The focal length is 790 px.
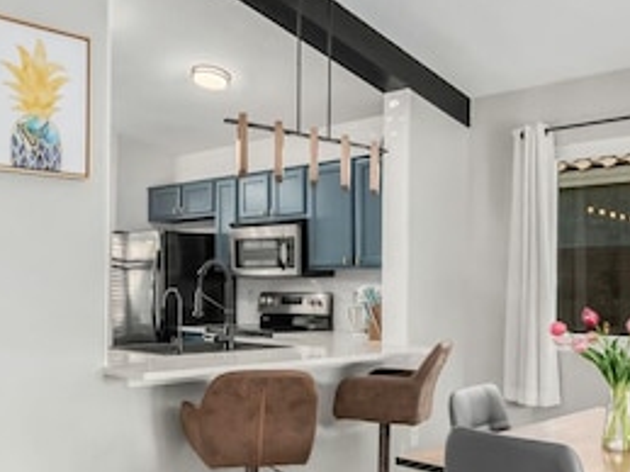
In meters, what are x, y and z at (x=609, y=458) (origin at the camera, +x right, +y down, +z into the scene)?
(0.86, 0.66, 2.33)

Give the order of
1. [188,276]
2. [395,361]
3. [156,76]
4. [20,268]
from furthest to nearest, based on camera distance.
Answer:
[188,276], [156,76], [395,361], [20,268]

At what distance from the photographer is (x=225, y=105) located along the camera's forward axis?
547cm

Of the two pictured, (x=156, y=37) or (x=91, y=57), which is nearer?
(x=91, y=57)

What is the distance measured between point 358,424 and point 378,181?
4.43 ft

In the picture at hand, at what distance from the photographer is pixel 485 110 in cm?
505

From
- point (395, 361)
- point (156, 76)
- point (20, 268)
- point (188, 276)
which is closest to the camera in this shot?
point (20, 268)

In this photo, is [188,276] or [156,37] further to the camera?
[188,276]

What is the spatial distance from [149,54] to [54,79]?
1.95 metres

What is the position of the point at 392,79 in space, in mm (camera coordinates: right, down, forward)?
(429, -871, 4537)

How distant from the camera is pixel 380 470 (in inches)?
152

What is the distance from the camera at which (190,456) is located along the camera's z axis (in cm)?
342

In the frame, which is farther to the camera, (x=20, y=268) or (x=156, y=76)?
(x=156, y=76)

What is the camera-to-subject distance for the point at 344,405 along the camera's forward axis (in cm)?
389

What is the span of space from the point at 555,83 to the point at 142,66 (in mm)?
2533

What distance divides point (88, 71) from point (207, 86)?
2.09 metres

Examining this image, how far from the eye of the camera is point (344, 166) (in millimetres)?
3730

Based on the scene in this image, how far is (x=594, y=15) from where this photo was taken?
4.01 meters

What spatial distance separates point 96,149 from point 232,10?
1.48 meters

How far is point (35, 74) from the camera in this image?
2953 millimetres

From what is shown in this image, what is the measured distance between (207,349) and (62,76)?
5.62 feet

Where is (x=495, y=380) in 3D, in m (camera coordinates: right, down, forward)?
(1.10, 0.90, 4.87)

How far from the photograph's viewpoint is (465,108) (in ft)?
16.7
